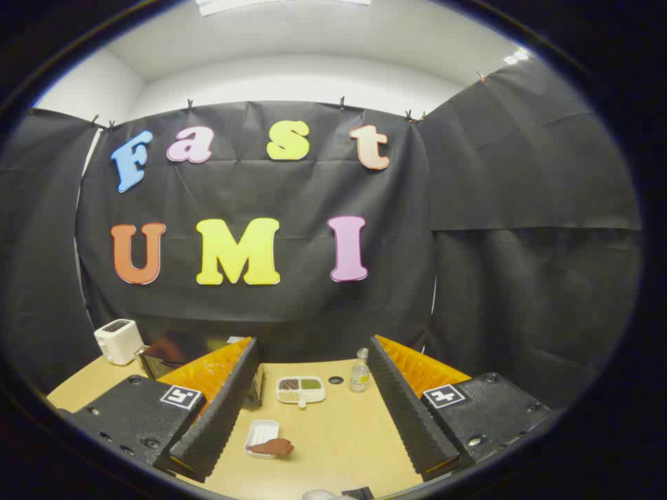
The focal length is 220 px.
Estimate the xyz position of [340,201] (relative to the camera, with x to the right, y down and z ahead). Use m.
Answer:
(0.032, -0.231, 0.902)

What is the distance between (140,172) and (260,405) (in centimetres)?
120.0

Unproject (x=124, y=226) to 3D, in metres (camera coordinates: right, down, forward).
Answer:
(-0.933, -0.134, 0.665)

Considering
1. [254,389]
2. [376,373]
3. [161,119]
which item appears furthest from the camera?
[161,119]

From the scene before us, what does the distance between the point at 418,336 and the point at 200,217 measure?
3.793 feet

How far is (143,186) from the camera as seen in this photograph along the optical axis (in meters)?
0.694

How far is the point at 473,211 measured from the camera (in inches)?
28.31

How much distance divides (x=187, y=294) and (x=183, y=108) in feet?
3.500

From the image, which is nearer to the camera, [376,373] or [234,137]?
[376,373]

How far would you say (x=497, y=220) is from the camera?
618 mm

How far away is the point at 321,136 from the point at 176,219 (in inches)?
29.81

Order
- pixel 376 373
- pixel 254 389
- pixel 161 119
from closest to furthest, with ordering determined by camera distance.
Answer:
pixel 376 373 → pixel 254 389 → pixel 161 119

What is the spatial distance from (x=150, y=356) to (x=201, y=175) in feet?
2.663

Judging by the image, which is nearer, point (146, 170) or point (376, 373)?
point (376, 373)

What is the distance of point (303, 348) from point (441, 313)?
63.3 cm

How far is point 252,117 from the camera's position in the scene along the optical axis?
79.5 centimetres

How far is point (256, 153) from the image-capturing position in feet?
2.697

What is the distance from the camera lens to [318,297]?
34.33 inches

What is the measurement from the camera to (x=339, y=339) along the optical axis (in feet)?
2.934

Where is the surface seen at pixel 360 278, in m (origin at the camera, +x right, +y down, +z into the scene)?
(0.112, 0.130, 0.899)

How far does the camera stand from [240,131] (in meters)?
0.790

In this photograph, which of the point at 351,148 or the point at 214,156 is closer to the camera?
the point at 214,156

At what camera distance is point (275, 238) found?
0.864 meters
